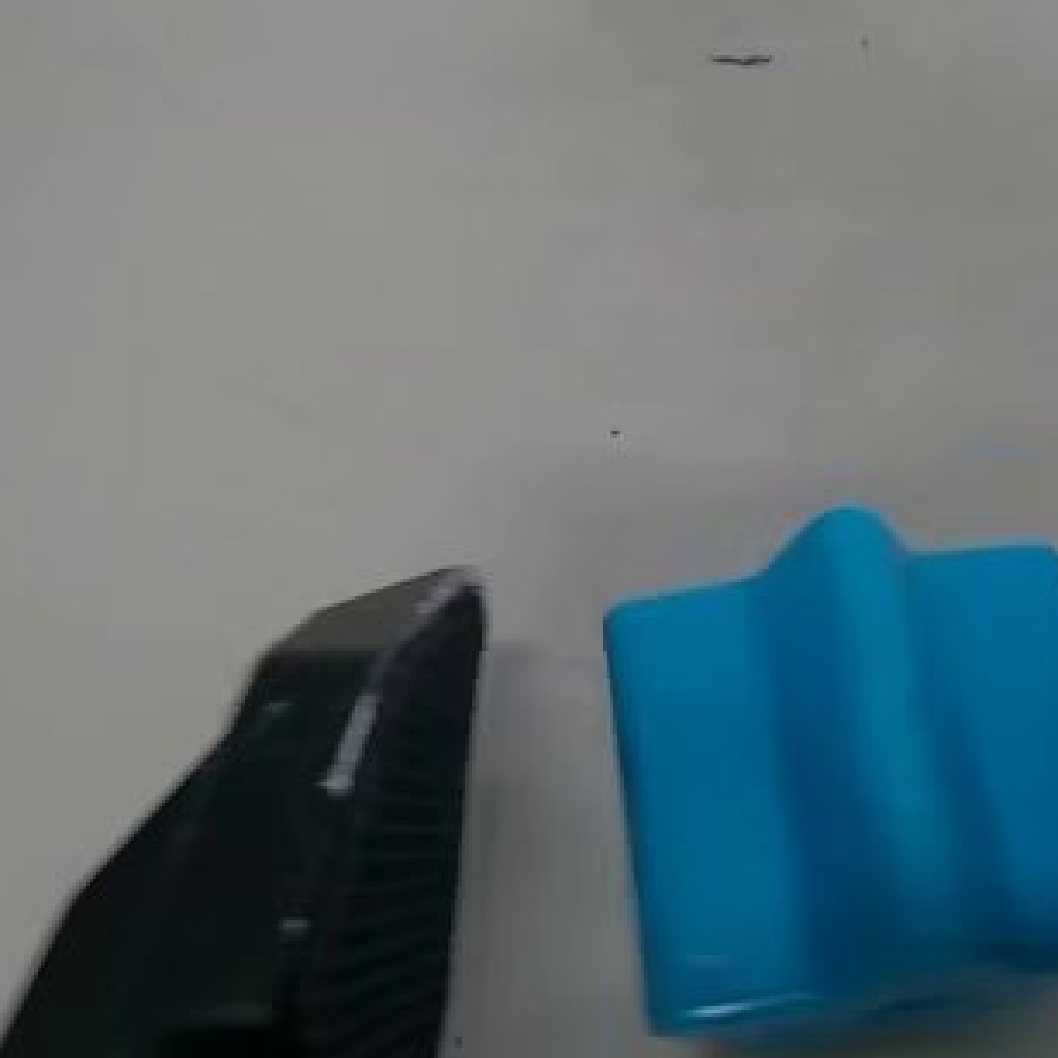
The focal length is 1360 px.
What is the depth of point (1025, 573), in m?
0.09
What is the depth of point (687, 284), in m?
0.13
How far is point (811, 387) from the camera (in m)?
0.12
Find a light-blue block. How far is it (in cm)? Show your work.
Location: (883, 821)
Opposite edges: (836, 511), (915, 1008)
Apparent span = √((915 − 836)² + (1008 − 511)²) = 503 px
Real span ≈ 3.1 cm
Depth = focal length × real span / apparent span = 1360 × 3.1 / 503 = 8.4 cm
